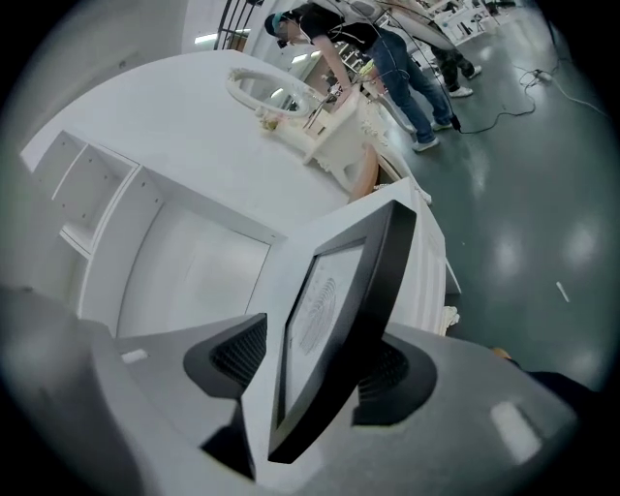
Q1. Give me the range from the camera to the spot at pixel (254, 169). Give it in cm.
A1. 66.8 centimeters

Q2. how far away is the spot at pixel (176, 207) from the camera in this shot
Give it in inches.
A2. 18.3 inches

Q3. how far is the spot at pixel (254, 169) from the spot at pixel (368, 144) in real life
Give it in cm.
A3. 53.9 centimeters

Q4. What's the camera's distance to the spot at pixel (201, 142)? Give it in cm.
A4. 53.9 centimeters

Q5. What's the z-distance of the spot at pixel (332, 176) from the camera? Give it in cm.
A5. 93.2 centimeters

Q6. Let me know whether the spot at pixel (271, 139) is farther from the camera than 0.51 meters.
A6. yes

